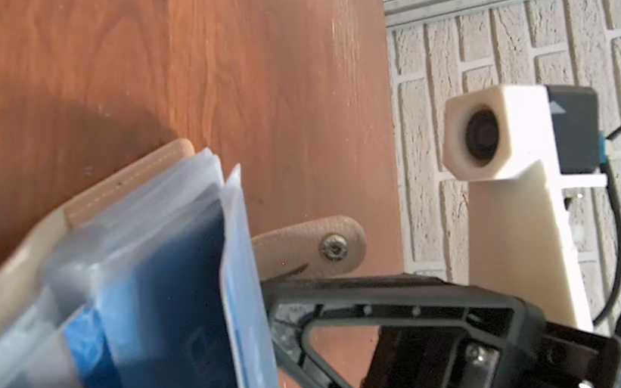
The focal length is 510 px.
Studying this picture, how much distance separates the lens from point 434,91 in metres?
0.780

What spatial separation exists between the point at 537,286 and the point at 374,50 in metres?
0.461

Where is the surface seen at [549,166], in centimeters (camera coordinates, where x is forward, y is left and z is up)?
(20.6, -9.1, 1.0)

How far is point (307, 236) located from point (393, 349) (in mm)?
50

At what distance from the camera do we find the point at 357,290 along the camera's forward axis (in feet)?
0.577

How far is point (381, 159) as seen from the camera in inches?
23.28

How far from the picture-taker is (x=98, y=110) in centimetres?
12.3

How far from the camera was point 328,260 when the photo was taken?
0.184 meters

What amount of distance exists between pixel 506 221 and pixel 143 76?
148 mm

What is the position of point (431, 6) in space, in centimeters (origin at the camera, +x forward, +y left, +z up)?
(77.7, -17.6, 25.9)

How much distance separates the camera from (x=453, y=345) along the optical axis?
17.9 centimetres

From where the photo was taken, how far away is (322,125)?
0.342 m

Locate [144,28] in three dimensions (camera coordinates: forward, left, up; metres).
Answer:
(0.146, 0.049, 0.045)

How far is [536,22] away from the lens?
755 mm

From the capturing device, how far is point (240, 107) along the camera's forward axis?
209 mm

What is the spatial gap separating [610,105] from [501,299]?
644 mm

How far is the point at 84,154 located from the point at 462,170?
0.504 feet
